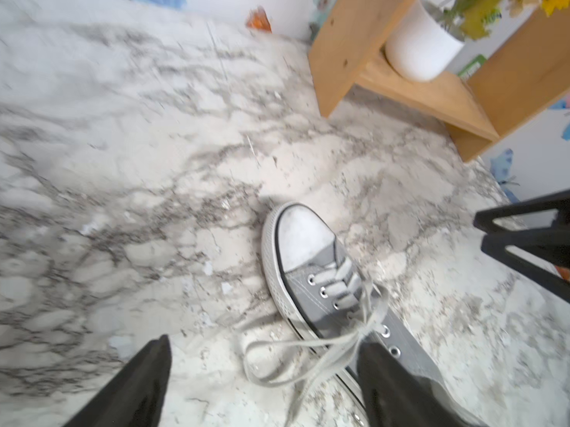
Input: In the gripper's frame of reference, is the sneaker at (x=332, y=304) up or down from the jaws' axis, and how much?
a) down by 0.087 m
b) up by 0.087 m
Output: a)
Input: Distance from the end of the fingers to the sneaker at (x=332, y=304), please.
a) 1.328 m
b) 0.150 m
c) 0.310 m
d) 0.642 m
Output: b)
